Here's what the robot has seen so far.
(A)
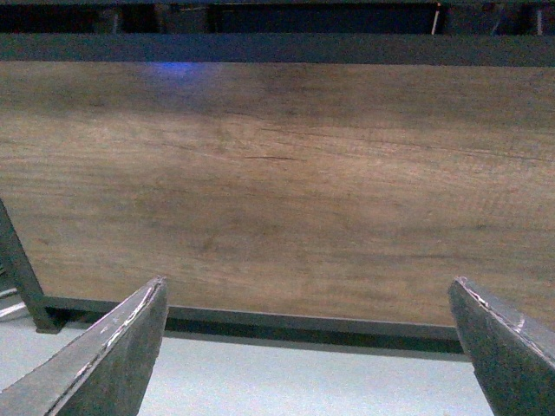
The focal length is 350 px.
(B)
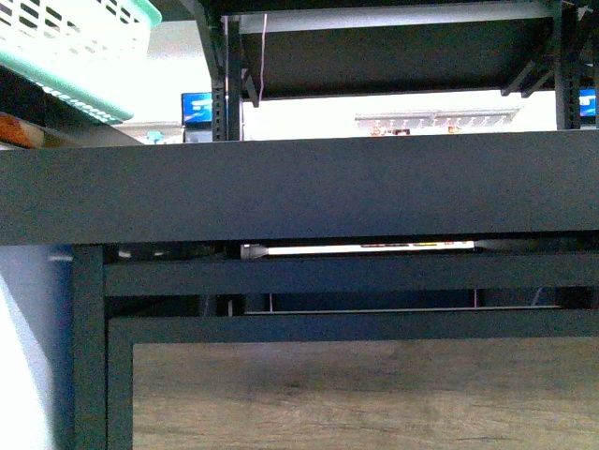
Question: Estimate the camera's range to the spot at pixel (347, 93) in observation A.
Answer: 40.3 centimetres

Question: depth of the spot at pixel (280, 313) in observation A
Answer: 62.0 centimetres

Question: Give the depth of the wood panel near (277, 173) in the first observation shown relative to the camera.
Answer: 46.6 centimetres

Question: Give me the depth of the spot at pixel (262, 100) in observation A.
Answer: 41.9 centimetres

